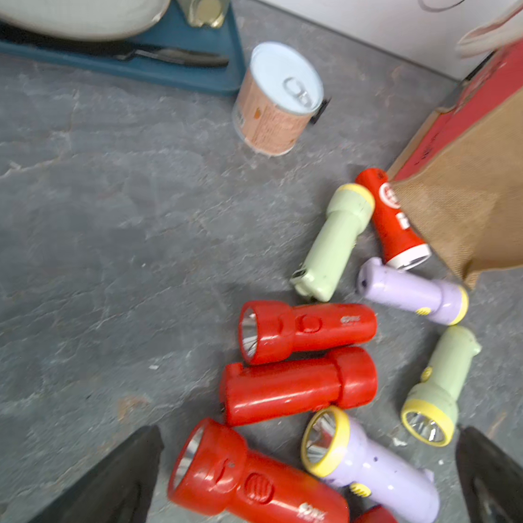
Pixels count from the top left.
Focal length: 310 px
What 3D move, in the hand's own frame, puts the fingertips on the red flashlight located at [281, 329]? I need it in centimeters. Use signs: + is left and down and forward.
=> [1.9, 5.8, 12.0]
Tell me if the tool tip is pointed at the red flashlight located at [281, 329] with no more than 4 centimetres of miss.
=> No.
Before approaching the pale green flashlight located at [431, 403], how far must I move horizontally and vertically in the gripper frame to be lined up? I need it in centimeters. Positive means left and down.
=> [-10.9, 14.3]
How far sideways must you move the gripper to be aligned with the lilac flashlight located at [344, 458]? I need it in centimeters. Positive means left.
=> -2.6
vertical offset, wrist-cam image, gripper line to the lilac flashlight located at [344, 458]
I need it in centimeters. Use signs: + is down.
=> 12.9
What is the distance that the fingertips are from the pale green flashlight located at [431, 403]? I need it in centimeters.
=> 22.3
